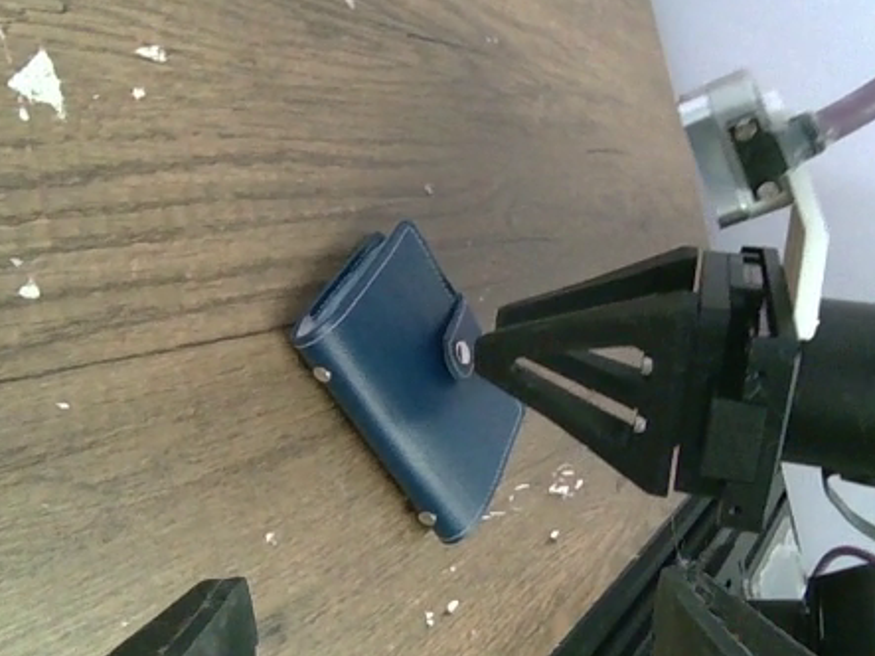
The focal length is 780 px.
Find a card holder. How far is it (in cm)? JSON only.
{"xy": [388, 336], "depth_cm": 27.9}
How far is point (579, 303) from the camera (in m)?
0.289
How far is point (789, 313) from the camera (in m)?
0.230
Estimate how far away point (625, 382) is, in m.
0.274
